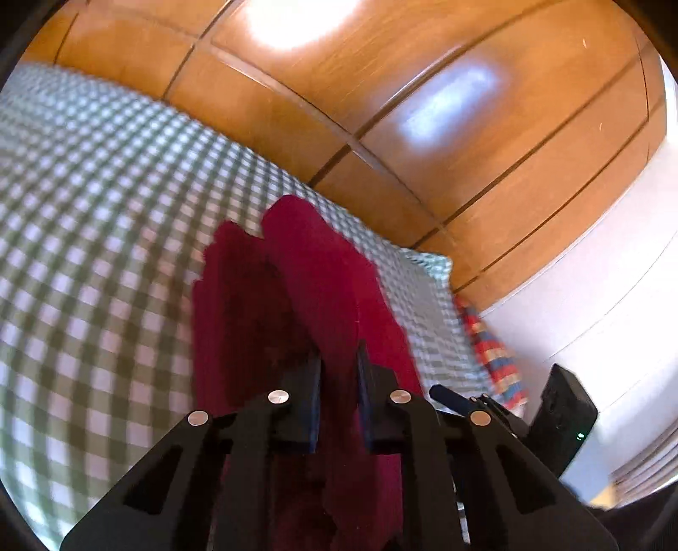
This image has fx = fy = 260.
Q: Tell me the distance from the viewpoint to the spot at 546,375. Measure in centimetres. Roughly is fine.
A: 95 centimetres.
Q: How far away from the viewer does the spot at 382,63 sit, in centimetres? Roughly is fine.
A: The camera is 39 centimetres from the spot at 382,63.
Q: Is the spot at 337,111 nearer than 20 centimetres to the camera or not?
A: No
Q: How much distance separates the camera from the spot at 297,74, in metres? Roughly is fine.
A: The spot at 297,74 sits about 0.39 metres away.
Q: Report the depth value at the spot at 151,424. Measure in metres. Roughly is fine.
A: Looks like 0.12 metres.
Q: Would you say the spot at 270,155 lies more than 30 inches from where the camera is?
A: No
